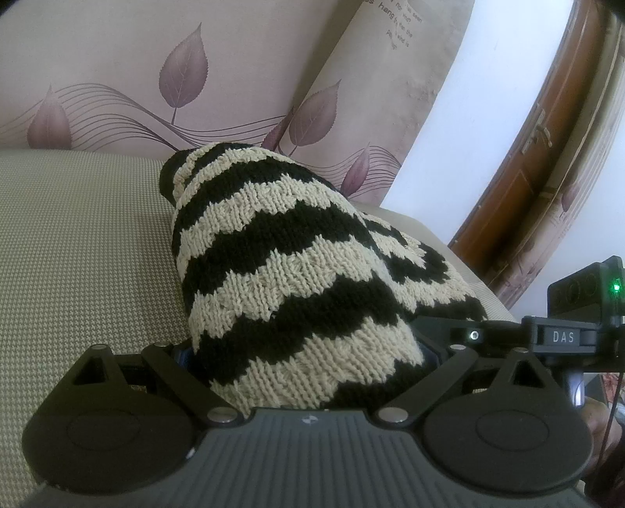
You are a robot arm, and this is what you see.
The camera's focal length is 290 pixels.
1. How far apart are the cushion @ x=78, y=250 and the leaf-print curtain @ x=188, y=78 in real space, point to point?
216 millimetres
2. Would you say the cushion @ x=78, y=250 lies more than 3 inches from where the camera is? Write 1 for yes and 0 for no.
1
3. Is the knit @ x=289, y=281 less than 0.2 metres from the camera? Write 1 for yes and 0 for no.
1
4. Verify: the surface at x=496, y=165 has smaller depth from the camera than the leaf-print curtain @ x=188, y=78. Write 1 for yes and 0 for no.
0
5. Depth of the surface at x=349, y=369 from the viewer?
86 millimetres
